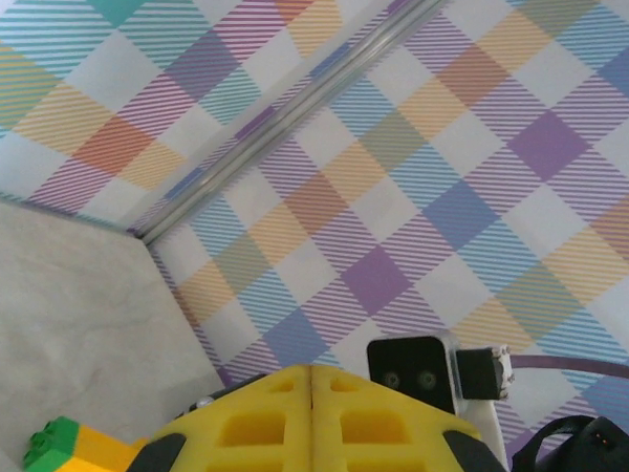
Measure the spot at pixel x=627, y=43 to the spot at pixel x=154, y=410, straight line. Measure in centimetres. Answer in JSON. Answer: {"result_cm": 88.3}
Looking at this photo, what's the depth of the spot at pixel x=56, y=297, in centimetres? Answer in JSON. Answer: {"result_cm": 47.6}
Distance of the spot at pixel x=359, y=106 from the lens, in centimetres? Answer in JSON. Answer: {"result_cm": 76.3}
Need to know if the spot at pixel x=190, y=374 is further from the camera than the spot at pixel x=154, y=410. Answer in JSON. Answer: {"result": true}
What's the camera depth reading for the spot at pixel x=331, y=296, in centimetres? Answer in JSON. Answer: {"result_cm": 71.5}
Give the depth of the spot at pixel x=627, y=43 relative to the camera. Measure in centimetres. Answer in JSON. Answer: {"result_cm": 66.0}
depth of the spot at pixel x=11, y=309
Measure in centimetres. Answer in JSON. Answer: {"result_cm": 41.0}
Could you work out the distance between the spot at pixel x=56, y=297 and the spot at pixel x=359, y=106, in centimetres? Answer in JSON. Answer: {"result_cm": 57.4}
